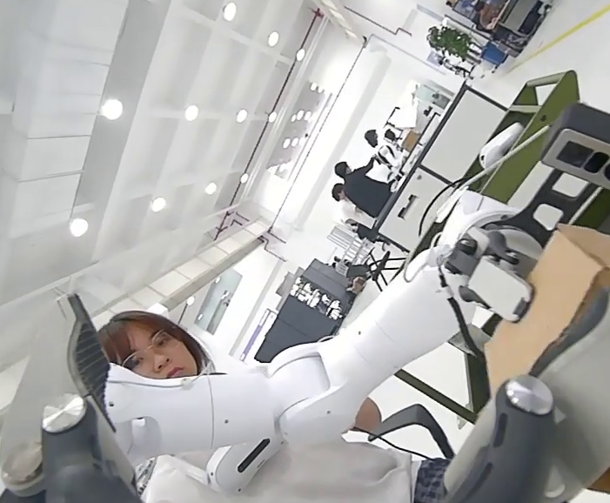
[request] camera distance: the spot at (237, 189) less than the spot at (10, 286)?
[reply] No
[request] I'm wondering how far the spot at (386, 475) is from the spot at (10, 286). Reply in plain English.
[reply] I'd say 4.8 m.
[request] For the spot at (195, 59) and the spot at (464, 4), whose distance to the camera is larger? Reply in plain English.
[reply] It's the spot at (195, 59).
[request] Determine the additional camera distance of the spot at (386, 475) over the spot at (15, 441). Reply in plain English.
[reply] About 0.7 m further away.
